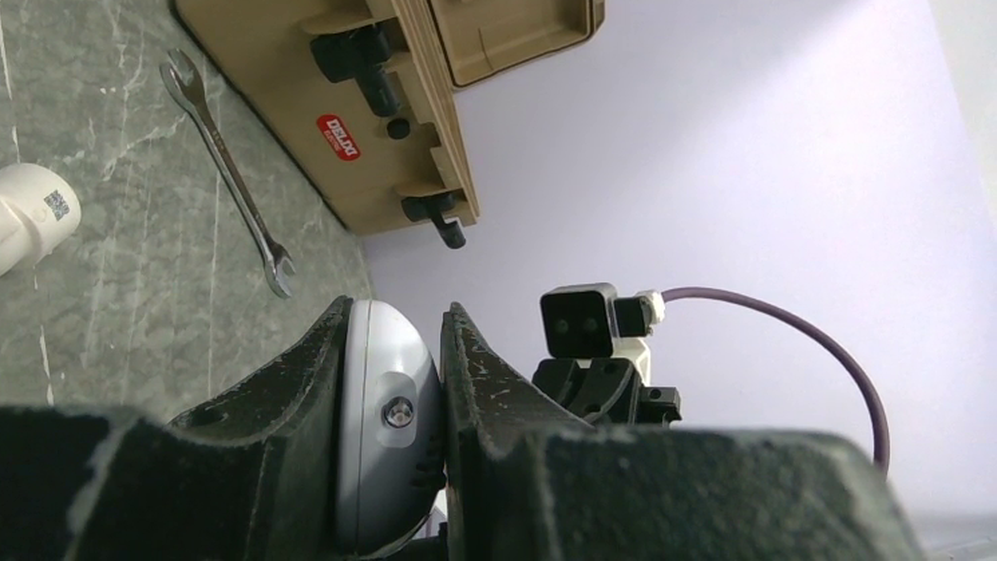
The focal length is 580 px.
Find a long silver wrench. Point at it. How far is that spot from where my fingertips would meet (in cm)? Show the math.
Where the fingertips would meet: pixel (404, 311), depth ~ 14.9 cm
Long silver wrench: pixel (179, 71), depth ~ 44.2 cm
Forward = object depth - fingertip depth = 44.2 - 14.9 = 29.3 cm
Right of the fingertips ~ -18.5 cm
Down from the fingertips ~ -15.0 cm
Straight-line distance = sqrt(forward**2 + right**2 + down**2) = sqrt(29.3**2 + (-18.5)**2 + (-15.0)**2) = 37.8 cm
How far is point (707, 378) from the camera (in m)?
0.810
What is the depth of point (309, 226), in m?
0.645
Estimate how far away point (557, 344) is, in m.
0.349
